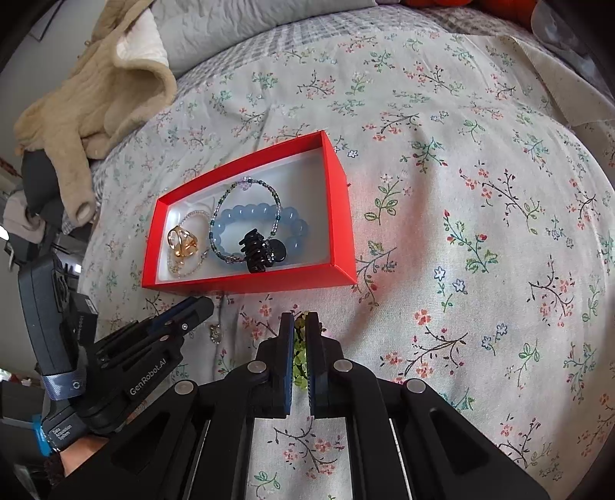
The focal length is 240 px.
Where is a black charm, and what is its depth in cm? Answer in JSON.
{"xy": [259, 255], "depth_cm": 12.7}
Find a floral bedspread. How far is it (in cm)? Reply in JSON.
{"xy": [483, 219], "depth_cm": 13.5}
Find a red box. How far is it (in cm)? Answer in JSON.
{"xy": [338, 271], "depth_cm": 12.5}
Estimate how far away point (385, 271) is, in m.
0.16
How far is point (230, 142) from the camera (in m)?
0.31
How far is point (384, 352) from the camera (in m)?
0.14
